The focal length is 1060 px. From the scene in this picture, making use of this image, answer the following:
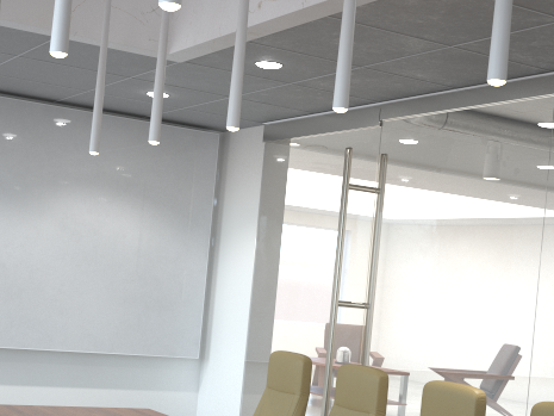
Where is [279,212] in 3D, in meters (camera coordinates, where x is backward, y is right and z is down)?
(-10.57, 0.02, 0.05)

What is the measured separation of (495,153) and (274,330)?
130 inches

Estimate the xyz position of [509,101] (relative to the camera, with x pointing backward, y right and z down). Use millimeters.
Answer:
(-7961, 1713, -777)

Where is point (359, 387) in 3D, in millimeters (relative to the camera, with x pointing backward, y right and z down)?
(-6120, 478, 1047)

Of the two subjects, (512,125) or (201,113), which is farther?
(201,113)

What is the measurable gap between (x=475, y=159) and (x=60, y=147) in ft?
14.6

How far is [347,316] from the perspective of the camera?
9368 mm

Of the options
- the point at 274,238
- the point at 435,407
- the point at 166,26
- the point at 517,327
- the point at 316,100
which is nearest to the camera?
the point at 435,407

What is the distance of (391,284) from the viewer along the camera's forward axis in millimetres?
8887

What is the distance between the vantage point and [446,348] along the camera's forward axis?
8.20 m

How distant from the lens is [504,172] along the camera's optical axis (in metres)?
7.91

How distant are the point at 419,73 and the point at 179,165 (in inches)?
158

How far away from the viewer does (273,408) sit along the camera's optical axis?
6.84 meters

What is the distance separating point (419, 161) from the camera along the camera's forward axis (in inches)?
345

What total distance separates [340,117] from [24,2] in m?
3.39

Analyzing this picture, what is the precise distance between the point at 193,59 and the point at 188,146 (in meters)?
3.30

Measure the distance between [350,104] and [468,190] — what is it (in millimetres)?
1706

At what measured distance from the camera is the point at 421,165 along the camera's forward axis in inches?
345

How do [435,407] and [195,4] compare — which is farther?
[195,4]

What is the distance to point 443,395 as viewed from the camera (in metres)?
5.49

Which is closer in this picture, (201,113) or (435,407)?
(435,407)

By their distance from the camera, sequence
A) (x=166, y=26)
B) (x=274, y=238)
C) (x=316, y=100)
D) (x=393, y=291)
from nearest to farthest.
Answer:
(x=166, y=26) → (x=393, y=291) → (x=316, y=100) → (x=274, y=238)

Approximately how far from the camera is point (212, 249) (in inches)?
463
